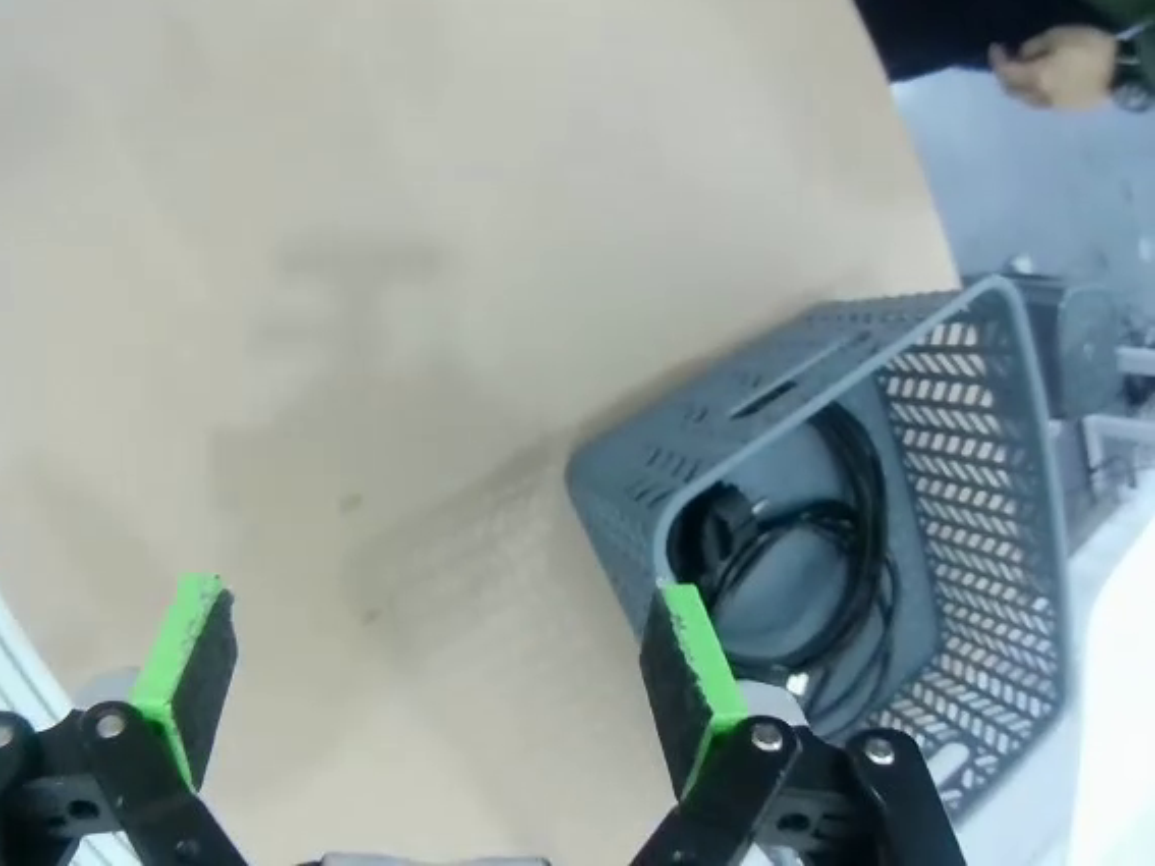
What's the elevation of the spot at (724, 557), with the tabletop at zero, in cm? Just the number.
3.5
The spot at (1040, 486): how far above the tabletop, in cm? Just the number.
11.6
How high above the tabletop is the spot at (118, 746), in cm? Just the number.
26.5
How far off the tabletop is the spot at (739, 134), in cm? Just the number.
0.0
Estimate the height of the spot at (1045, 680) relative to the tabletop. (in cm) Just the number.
10.7
